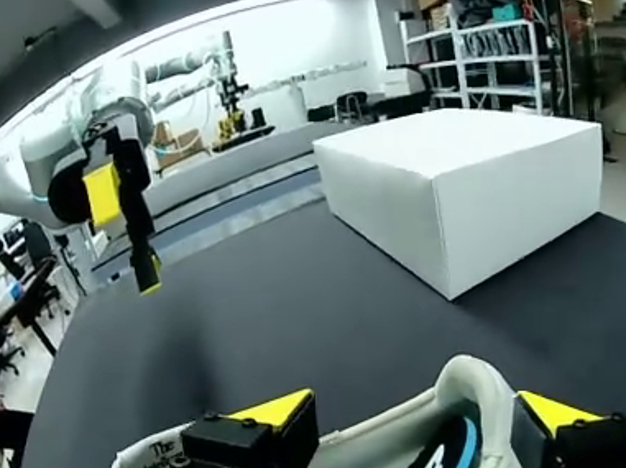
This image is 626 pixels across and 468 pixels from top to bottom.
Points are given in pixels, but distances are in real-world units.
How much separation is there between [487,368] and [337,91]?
174.72 inches

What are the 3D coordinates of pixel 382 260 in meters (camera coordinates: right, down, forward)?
(0.093, 0.035, 0.458)

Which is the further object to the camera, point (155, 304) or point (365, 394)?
point (155, 304)

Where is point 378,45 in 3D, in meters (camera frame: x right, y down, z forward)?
(0.742, -2.694, 4.333)

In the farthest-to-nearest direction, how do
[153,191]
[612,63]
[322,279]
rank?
[612,63], [153,191], [322,279]

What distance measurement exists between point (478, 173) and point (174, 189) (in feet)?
5.425

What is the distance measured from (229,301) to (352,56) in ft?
15.450

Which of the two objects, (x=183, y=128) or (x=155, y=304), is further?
(x=183, y=128)

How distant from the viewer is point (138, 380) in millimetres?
396

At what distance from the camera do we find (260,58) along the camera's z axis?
13.617 feet

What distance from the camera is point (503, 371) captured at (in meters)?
0.236

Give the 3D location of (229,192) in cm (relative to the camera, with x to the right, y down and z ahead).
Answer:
(-29.6, -14.3, 117.5)

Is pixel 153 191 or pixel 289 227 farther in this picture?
pixel 153 191

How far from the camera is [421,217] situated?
0.328 m

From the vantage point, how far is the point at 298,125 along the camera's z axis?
379.3cm

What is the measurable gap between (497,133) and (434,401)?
345mm

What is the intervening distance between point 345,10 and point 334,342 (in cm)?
503.6

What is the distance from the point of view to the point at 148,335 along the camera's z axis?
0.490 m

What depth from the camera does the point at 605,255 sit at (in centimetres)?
30.4

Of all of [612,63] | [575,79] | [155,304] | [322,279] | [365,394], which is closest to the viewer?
[365,394]

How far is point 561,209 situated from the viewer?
350mm

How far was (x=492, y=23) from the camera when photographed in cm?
264.4

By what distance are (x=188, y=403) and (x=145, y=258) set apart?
0.527ft
